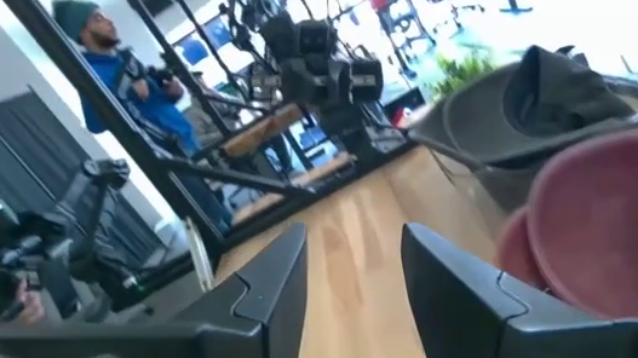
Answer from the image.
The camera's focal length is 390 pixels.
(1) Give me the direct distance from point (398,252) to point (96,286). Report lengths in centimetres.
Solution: 67.8
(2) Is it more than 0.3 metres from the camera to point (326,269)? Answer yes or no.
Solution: Yes.
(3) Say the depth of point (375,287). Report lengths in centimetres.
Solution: 49.3
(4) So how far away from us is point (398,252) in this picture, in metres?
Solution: 0.530
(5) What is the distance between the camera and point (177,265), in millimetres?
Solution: 855
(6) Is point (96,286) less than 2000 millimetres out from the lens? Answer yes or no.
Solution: Yes.
